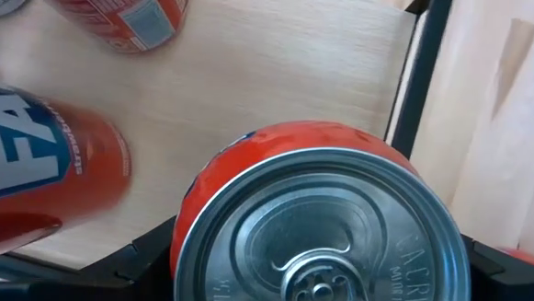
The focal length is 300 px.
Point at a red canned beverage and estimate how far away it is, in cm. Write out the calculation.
Location: (318, 248)
Endpoints: (174, 226), (455, 225)
Apparent span = √((455 − 174)² + (226 − 225)²) = 281 px
Actual span ≈ 6.4 cm
Depth = focal length × actual span / apparent span = 300 × 6.4 / 281 = 6.8 cm
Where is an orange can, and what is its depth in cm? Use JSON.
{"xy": [51, 156], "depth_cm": 10.1}
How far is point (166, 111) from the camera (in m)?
0.177
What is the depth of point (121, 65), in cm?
17.6
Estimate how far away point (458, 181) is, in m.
0.336
